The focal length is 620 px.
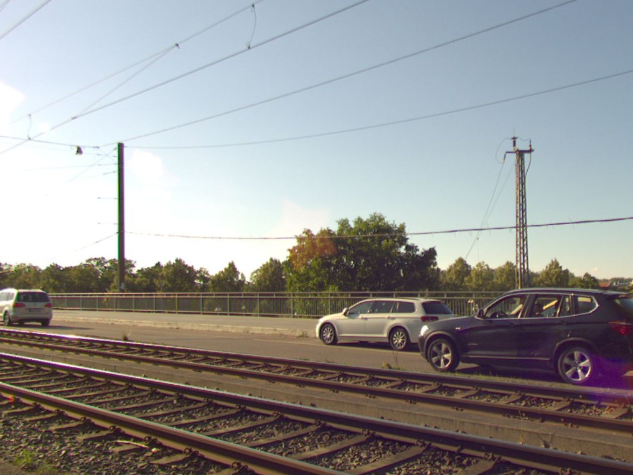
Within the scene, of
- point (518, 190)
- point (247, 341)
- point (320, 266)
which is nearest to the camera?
point (247, 341)

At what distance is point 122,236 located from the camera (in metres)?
44.3

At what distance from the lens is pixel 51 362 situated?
12.7 meters

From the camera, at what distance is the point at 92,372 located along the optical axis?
10.1m

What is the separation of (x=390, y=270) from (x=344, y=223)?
5057 millimetres

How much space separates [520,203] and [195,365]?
108 feet

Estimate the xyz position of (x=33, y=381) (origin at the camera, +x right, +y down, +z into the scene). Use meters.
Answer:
(-4.41, 2.22, 10.07)

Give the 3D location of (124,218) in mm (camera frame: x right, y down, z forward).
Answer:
(-13183, -1174, 44491)

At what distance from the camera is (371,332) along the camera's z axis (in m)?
17.7

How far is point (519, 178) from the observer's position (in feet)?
131

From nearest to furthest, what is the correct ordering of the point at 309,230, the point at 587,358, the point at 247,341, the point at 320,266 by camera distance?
the point at 587,358 → the point at 247,341 → the point at 320,266 → the point at 309,230

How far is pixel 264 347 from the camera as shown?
18289 mm

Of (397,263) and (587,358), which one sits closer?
(587,358)

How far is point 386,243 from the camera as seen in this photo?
108ft

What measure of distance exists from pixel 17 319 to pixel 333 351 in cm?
1843

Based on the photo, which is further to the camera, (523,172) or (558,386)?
(523,172)

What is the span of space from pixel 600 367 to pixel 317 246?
86.6 ft

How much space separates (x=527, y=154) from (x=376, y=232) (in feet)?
42.0

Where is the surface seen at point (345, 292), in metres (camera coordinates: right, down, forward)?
(1.54, 2.79, 32.13)

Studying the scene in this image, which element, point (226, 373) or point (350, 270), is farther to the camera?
point (350, 270)

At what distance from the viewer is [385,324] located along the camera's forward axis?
17386mm

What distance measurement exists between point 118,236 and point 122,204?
2194 millimetres

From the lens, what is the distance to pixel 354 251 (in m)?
34.0
